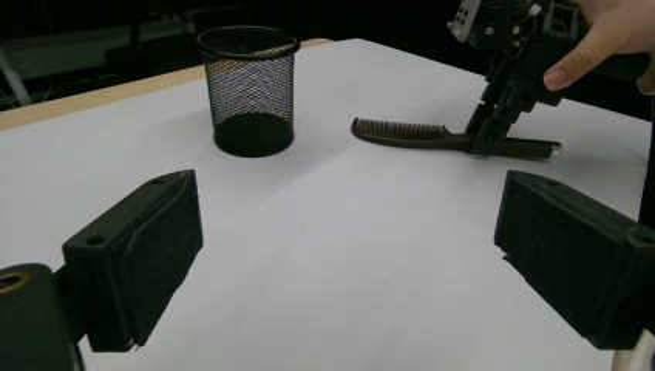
please estimate depth for the point at <490, 125>
In millimetres, please. Answer: 326 millimetres
What depth would a depth sensor at the camera report for the point at <595, 48>? In millimetres, please. Answer: 251 millimetres
The comb at <433, 138> — depth? In millimetres, please. Answer: 363 millimetres
Who's farther from the camera here, the point at <311, 152> or the point at <25, 42>? Answer: the point at <25, 42>
How far is the comb at <433, 138> to the point at <490, 125>? In millimetres, please. Answer: 58 millimetres
